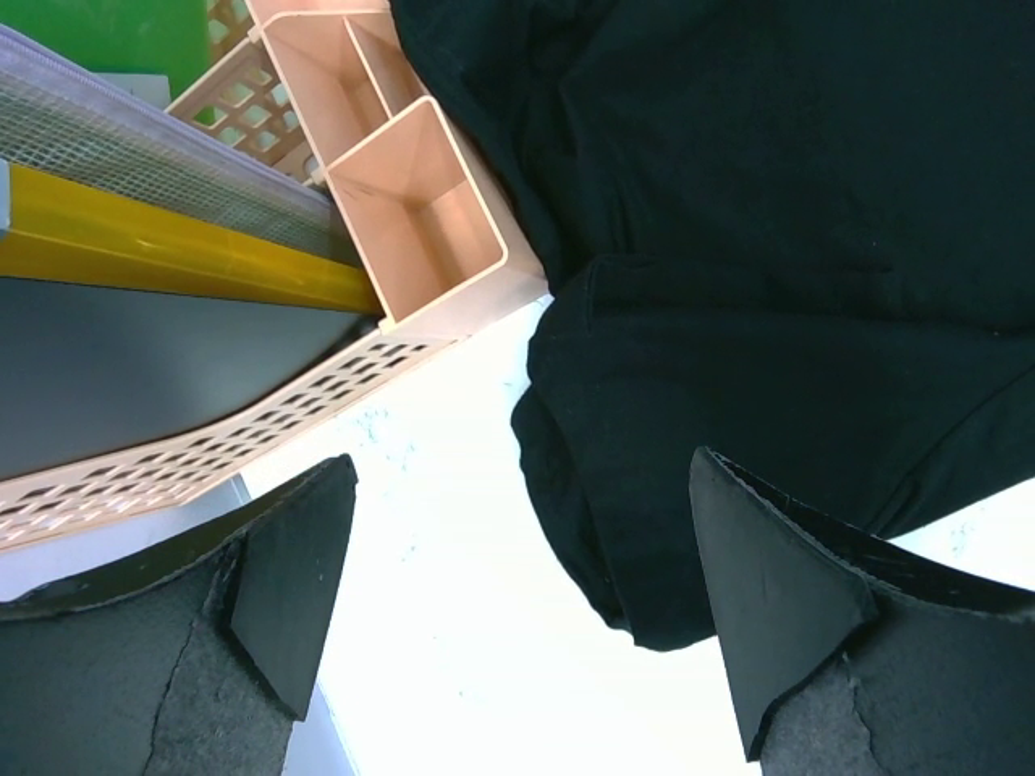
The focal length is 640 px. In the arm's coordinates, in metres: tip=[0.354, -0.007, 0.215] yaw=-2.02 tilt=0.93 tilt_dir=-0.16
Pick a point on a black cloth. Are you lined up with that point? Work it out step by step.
Black cloth: pixel (773, 198)
Spot straight below the gripper: (648, 426)
Error right in the picture ≈ 0.059 m
Error up in the picture ≈ 0.111 m
Picture right, in the arm's axes = (cos(yaw), sin(yaw)) = (cos(-2.02), sin(-2.02)) = (-0.434, -0.901)
Picture up, in the arm's axes = (-sin(yaw), cos(yaw)) = (0.901, -0.434)
Move = error right × picture right + error up × picture up = 0.059 × (-0.434, -0.901) + 0.111 × (0.901, -0.434) = (0.074, -0.101) m
New position = tip + move = (0.354, -0.007) + (0.074, -0.101) = (0.428, -0.108) m
Length of the move = √(0.074² + (-0.101)²) = 0.125 m
Lined up (within 0.02 m)? 0.125 ≥ 0.02, so no
